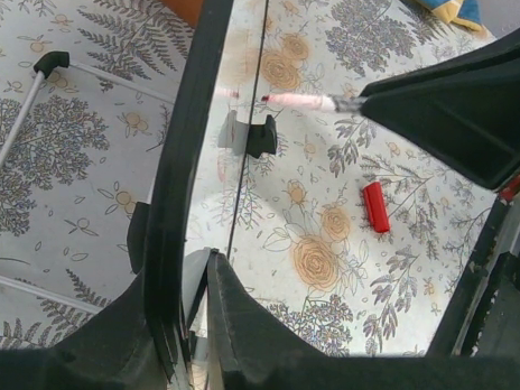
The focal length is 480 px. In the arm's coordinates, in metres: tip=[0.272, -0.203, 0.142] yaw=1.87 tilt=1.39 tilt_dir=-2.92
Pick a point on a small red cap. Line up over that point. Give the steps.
Small red cap: pixel (373, 196)
Spot straight below the gripper: (94, 345)
Error right in the picture ≈ 0.210 m
Error up in the picture ≈ 0.132 m
Picture right, in the arm's axes = (cos(yaw), sin(yaw)) = (cos(1.87), sin(1.87)) = (-0.295, 0.956)
Picture up, in the arm's axes = (-sin(yaw), cos(yaw)) = (-0.956, -0.295)
Move = error right × picture right + error up × picture up = 0.210 × (-0.295, 0.956) + 0.132 × (-0.956, -0.295) = (-0.188, 0.162) m
Target = tip + move = (0.272, -0.203) + (-0.188, 0.162) = (0.084, -0.041) m
Distance to move = √((-0.188)² + 0.162²) = 0.248 m
Already lined up (within 0.02 m)? 0.248 ≥ 0.02, so no
